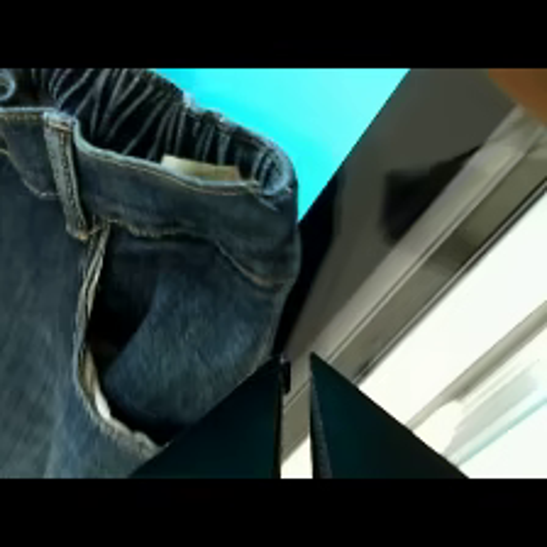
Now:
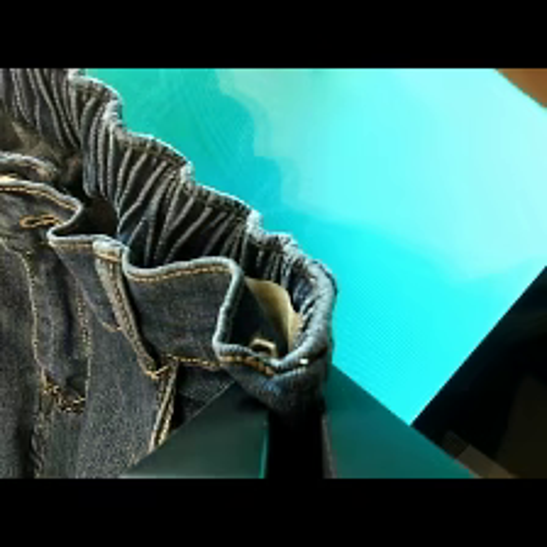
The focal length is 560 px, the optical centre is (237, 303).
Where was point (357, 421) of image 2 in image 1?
on the gripper
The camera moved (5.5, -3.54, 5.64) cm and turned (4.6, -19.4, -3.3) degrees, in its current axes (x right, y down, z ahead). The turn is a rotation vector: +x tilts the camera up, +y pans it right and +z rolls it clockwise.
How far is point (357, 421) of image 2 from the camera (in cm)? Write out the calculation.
Same point in image 1: it moves with the camera, so can't triangulate
Depth by eye ≈ 12.0 cm
